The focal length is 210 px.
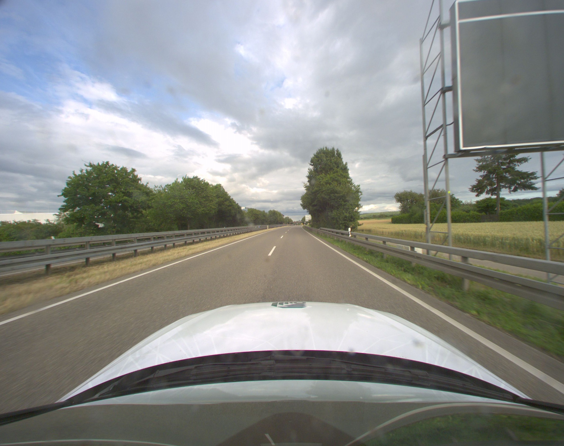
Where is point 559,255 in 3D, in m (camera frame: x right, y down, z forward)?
(13.34, 1.62, 10.27)

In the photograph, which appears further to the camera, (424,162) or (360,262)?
(360,262)

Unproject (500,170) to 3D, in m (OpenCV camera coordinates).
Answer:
(33.89, -7.96, 33.39)

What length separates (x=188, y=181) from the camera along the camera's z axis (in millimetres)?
40367

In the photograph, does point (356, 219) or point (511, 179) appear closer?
point (356, 219)

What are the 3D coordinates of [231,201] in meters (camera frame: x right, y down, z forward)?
(-14.81, -5.42, 57.08)

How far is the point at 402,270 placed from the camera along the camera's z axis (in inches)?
258

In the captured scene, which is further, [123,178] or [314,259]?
[123,178]

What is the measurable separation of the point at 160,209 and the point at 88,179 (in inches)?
445

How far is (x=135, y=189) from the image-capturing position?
86.6ft

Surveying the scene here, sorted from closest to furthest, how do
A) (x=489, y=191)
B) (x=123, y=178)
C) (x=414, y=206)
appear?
1. (x=123, y=178)
2. (x=489, y=191)
3. (x=414, y=206)

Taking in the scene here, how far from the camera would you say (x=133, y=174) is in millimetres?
28008

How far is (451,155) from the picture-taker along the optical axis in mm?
5591

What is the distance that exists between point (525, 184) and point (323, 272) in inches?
1869

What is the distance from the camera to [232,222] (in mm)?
71067

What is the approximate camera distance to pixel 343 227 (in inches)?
945

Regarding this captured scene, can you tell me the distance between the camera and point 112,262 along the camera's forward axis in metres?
9.30

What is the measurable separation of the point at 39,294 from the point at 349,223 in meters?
22.7

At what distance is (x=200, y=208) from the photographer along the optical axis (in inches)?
1568

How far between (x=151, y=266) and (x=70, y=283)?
2277 mm

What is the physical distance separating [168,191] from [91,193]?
12825mm

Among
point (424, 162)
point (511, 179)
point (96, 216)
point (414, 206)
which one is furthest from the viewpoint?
point (414, 206)

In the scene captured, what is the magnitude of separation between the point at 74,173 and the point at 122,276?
1034 inches
